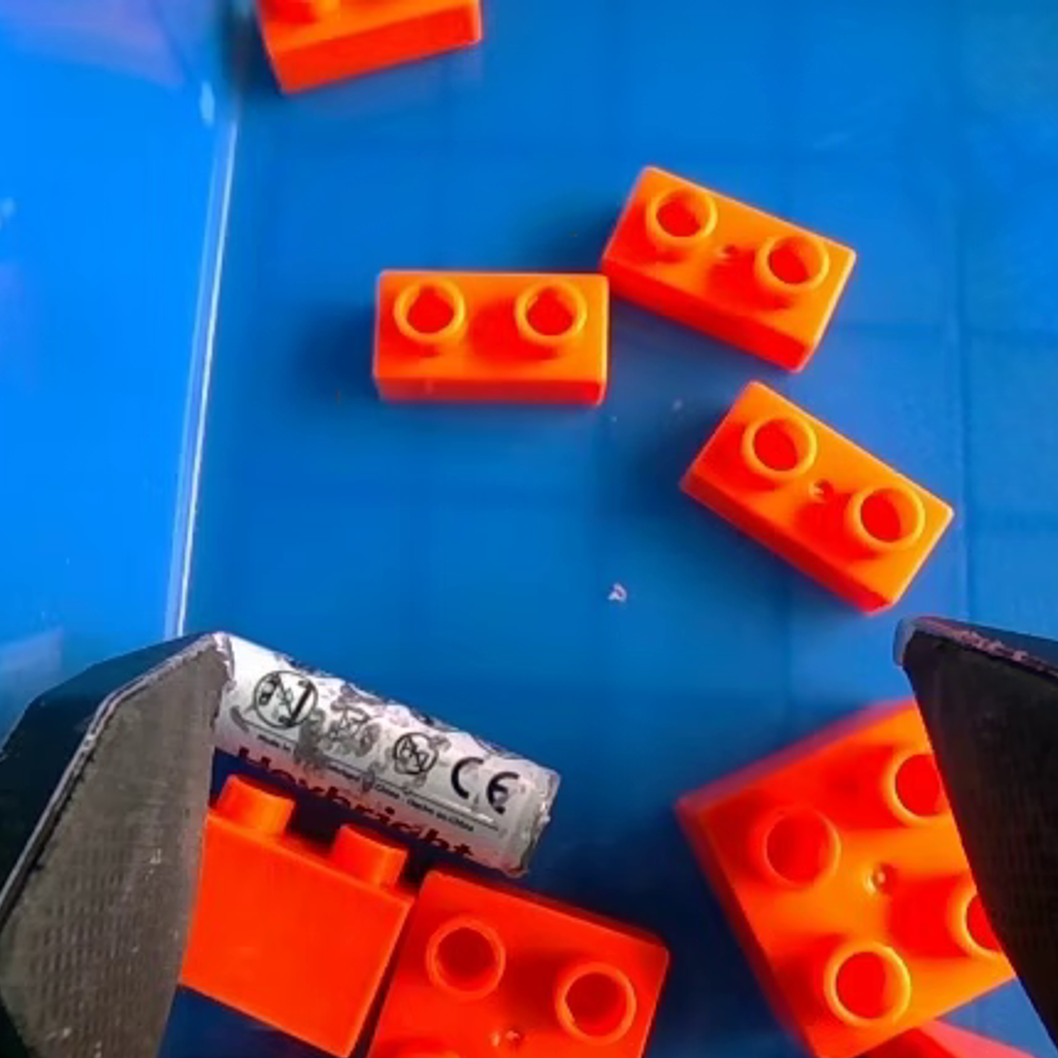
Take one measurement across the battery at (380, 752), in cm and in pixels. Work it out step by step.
Actual span ≈ 1.3 cm
Opposite edges: (357, 807), (401, 705)
Span in pixels = √((401 - 357)² + (807 - 705)²) = 111 px
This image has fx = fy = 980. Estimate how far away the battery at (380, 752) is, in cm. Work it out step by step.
Distance = focal length · actual span / span in pixels = 980 · 1.3 / 111 = 11.5 cm
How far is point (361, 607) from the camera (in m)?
0.127
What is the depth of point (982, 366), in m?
0.131
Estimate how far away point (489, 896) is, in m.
0.109
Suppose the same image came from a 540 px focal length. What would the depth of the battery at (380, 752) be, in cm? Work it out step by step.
Distance = focal length · actual span / span in pixels = 540 · 1.3 / 111 = 6.3 cm
